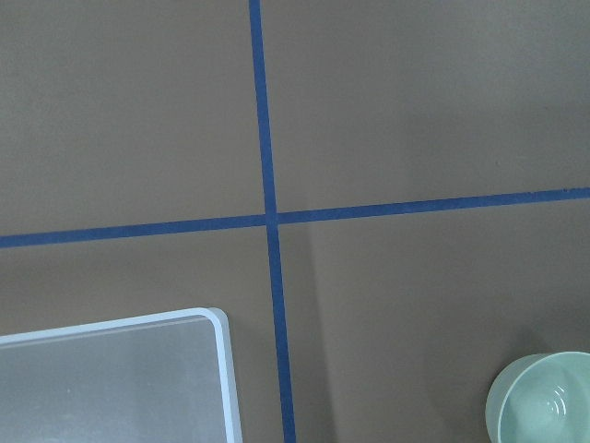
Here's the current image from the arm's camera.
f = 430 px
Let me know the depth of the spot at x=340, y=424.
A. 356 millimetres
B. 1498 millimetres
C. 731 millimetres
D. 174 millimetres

A

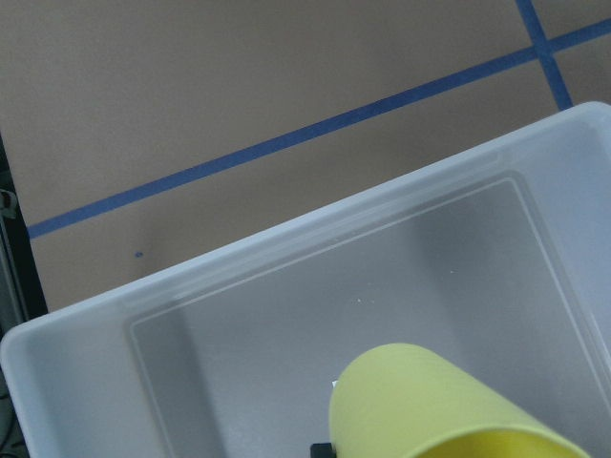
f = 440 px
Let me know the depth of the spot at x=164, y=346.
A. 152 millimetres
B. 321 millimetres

B

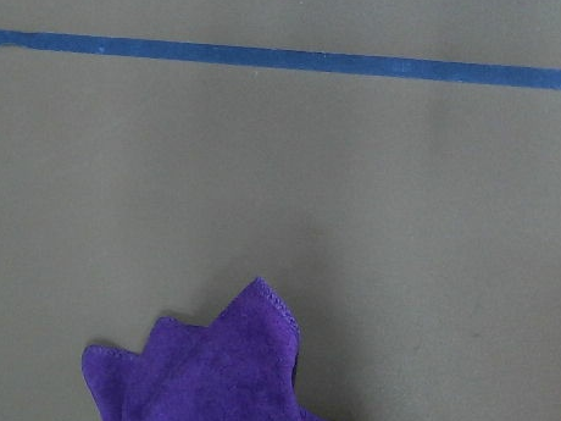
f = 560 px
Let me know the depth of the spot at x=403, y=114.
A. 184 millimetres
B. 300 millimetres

B

